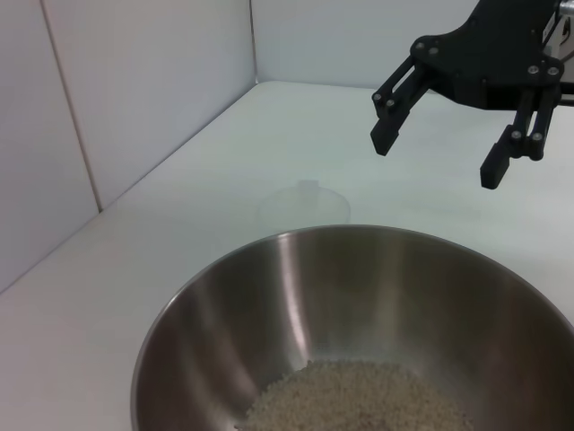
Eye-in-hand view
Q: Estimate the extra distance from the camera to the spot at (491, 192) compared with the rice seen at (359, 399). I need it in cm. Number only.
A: 20
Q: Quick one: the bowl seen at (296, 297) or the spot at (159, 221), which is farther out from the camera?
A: spot at (159, 221)
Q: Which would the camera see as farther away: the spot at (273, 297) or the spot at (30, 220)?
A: spot at (30, 220)
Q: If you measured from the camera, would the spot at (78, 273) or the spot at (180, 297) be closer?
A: spot at (180, 297)
